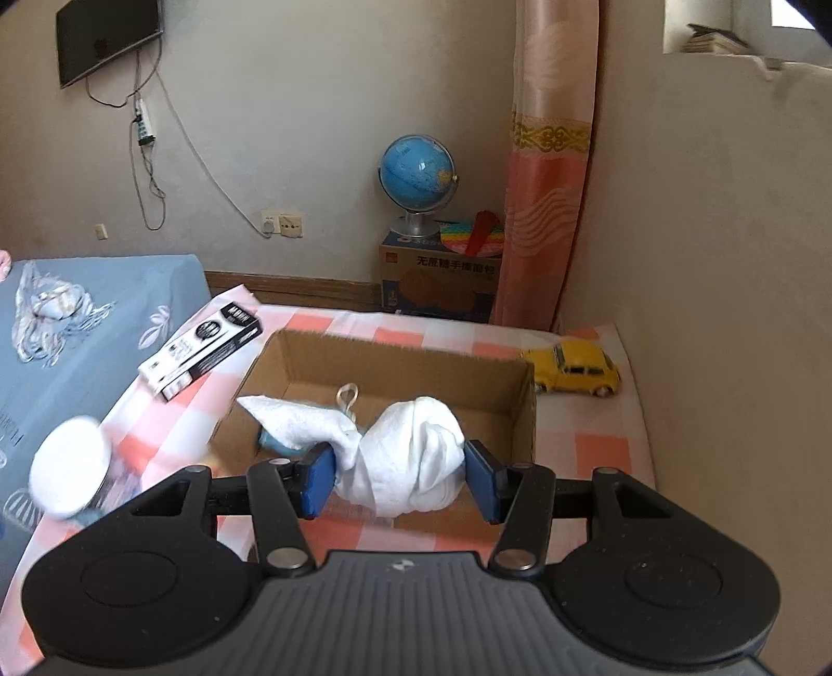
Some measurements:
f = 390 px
If the arms must not cross, with one working from the image's left and the other from its right, which object goes to the right arm, the yellow toy car or the globe? The yellow toy car.
In a copy of this image mirrored top-to-bottom, is the globe to the left or right of the yellow toy car? Left.
A scan reads the image's pixels row by row starting from the top. Which does it reach first, the yellow toy car or the globe? The globe.
If rows were numbered upward starting from the bottom edge, which of the yellow toy car or the globe would be in a lower-numbered row? The yellow toy car.
A rope from the camera is just long enough to reach the globe. Would it reach the yellow toy car too? Yes.
